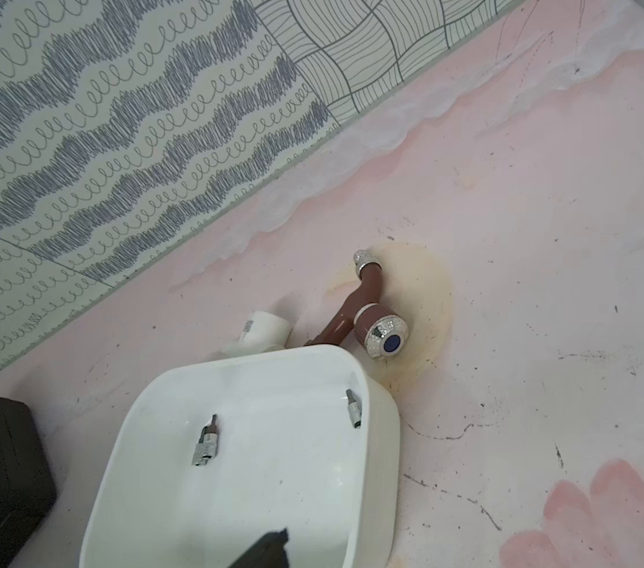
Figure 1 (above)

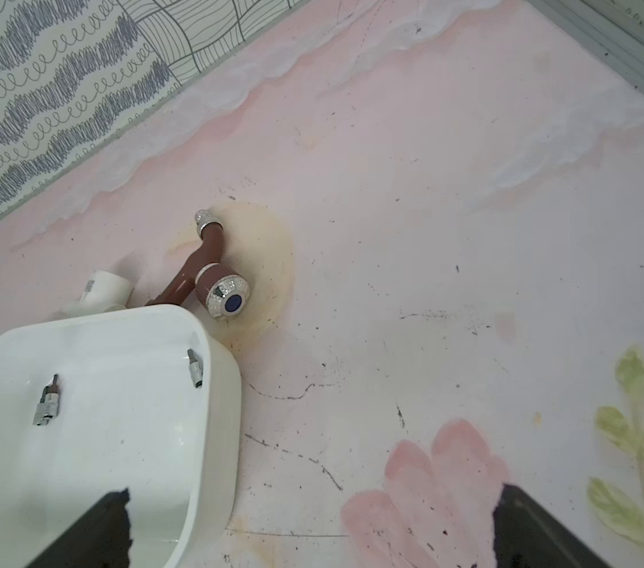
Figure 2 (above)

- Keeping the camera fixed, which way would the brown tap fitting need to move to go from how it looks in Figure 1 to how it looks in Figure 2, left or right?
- left
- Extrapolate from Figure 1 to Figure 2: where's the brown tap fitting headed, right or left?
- left
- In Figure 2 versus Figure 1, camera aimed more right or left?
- right
